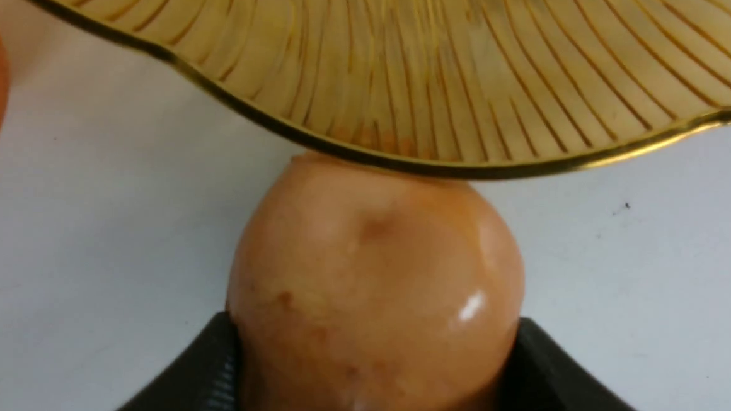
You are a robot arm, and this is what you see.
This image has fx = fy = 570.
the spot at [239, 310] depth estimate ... 9.7 centimeters
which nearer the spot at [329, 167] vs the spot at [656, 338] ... the spot at [329, 167]
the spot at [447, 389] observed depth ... 8.8 centimeters
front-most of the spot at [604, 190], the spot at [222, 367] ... the spot at [222, 367]
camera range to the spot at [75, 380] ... 17.1 centimeters
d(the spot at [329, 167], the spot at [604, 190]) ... 7.2 centimeters
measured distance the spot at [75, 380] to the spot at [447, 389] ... 13.2 centimeters
